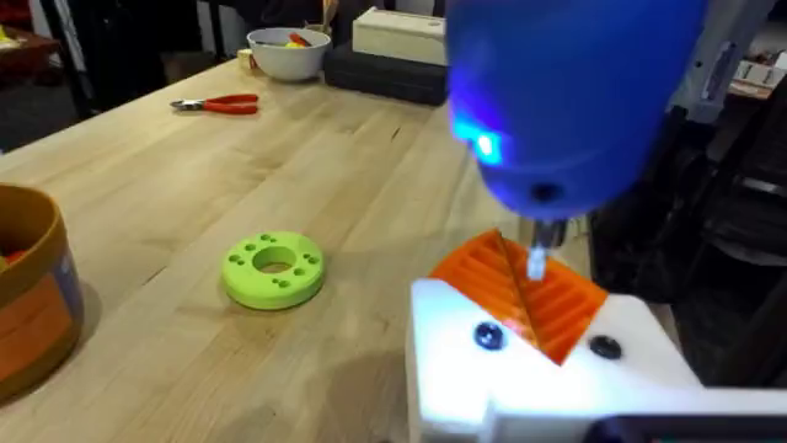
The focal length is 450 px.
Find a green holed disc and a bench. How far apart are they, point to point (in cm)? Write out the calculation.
Green holed disc: pixel (273, 268), depth ≈ 41.1 cm
Bench: pixel (246, 160), depth ≈ 58.6 cm
Offset in the image plane ≈ 14.9 cm
Depth offset = 58.6 - 41.1 = 17.5 cm
Distance = √(offset in the image plane² + depth offset²) = √(14.9² + 17.5²) = 23.0 cm
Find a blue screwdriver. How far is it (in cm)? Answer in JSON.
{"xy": [572, 105], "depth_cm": 7.2}
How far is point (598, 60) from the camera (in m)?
0.07
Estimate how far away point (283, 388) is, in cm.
31.7
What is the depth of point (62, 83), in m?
3.26
